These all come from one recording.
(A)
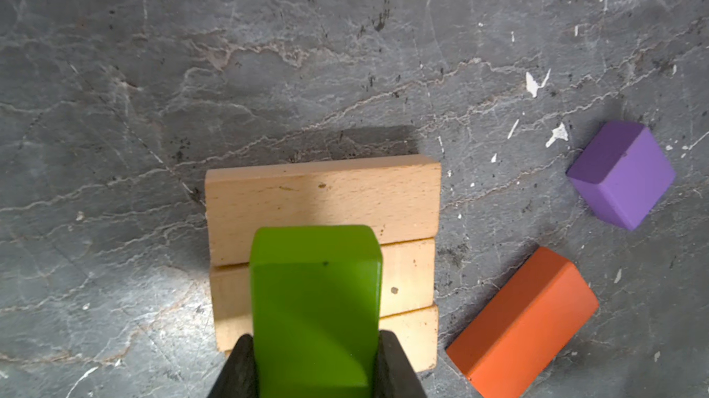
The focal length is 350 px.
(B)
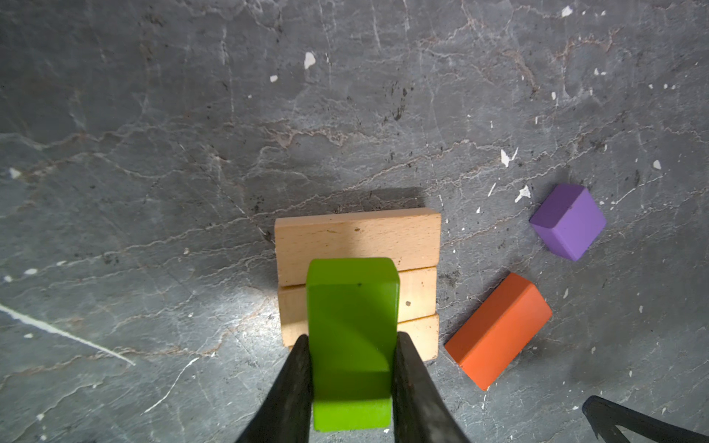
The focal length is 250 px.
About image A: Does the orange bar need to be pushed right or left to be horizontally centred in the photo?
left
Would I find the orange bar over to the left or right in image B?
right
